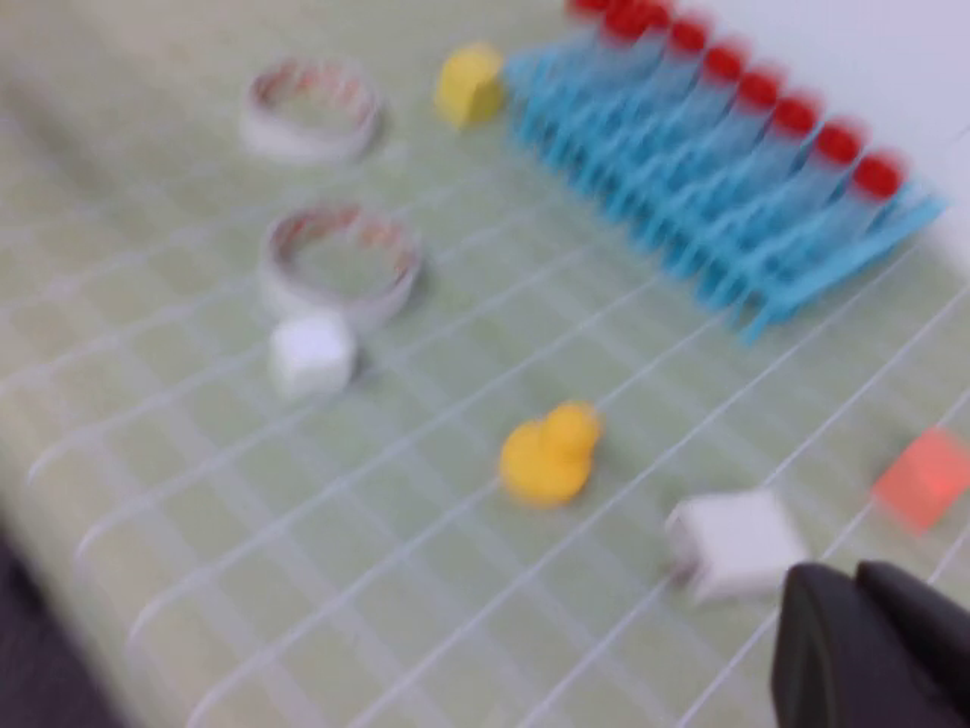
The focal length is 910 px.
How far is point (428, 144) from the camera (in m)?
0.659
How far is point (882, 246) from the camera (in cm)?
60.8
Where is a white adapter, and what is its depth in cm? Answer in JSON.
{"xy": [735, 543], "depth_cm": 45.1}
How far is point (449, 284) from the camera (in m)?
0.572
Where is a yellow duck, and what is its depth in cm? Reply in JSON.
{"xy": [549, 457], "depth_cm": 46.6}
